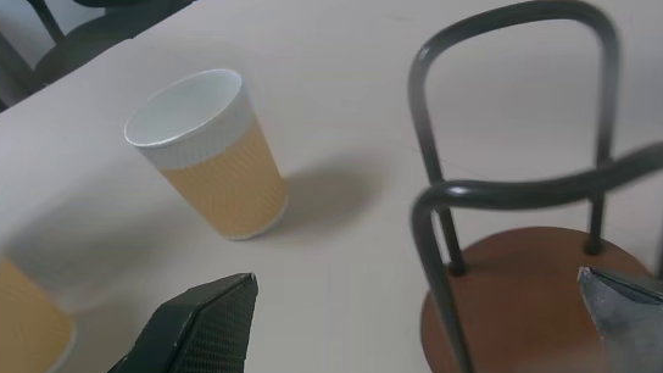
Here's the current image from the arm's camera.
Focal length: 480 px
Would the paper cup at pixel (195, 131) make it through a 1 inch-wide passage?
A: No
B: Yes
A
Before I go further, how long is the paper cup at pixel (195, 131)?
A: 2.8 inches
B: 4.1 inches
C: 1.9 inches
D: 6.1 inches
B
